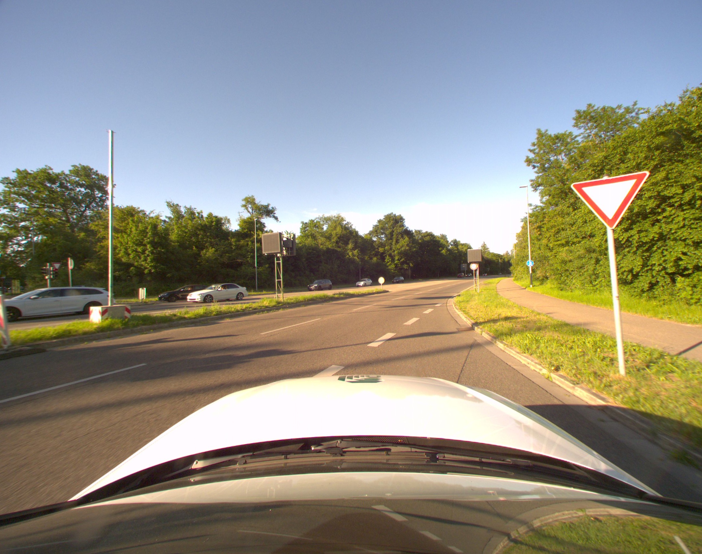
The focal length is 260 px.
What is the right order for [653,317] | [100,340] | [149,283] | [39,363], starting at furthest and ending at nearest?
[149,283], [653,317], [100,340], [39,363]

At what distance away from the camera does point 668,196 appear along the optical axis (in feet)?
33.9

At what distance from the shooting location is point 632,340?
17.5ft

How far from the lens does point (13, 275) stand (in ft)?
117

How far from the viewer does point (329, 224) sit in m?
62.6

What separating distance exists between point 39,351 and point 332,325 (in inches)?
266

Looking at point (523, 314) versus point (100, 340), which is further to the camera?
point (523, 314)

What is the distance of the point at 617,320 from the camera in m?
7.55

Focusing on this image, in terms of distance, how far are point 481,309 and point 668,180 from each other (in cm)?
759

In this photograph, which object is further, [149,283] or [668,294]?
[149,283]

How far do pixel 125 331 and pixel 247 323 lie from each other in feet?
10.7

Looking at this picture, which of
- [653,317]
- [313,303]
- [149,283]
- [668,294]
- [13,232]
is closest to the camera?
[653,317]

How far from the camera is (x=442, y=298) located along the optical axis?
18041mm

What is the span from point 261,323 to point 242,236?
40353mm

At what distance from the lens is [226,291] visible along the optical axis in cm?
2040

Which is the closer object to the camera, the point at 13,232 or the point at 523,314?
the point at 523,314

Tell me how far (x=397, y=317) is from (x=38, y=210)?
2069 inches

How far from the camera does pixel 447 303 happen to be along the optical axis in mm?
14733

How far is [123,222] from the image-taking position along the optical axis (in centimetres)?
3285

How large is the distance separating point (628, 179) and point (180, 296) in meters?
26.7

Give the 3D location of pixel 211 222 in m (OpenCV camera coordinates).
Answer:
(-23.66, -8.61, 42.99)

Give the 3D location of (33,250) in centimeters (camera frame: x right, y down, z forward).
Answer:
(-4432, -346, 3617)

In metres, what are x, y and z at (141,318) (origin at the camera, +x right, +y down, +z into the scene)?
(-6.74, 1.33, 8.26)
